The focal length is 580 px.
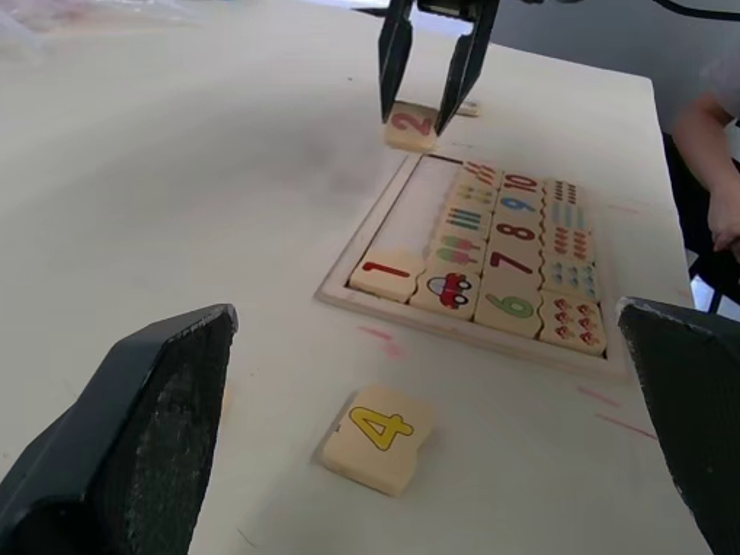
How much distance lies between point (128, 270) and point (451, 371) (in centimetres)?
13.8

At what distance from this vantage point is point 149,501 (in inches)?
2.62

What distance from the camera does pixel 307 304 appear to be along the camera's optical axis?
0.24m

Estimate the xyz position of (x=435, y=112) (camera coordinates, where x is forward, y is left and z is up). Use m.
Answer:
(0.331, -0.038, 0.096)

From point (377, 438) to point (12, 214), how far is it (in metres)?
0.20

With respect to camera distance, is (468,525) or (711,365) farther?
(468,525)

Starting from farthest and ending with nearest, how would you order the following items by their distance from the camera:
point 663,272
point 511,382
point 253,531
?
point 663,272, point 511,382, point 253,531

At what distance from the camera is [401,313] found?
9.42 inches

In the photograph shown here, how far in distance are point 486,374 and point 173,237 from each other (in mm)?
152

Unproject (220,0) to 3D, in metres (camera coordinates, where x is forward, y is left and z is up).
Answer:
(0.754, 0.201, 0.372)

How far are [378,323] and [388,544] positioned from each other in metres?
0.09

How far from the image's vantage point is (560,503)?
0.17 meters

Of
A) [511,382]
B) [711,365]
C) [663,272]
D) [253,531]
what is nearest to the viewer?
[711,365]

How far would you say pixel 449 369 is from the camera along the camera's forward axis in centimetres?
21.7

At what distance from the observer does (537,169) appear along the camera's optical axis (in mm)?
406

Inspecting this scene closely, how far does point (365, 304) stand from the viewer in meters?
0.24

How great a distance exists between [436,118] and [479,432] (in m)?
0.20

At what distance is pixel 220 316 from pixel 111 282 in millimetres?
155

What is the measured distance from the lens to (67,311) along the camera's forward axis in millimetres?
211

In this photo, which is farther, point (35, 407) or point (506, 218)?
point (506, 218)

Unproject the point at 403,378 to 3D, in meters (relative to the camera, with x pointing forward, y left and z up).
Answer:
(0.209, -0.012, -0.037)

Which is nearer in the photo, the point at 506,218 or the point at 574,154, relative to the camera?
the point at 506,218

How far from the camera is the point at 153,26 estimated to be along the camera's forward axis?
578 millimetres
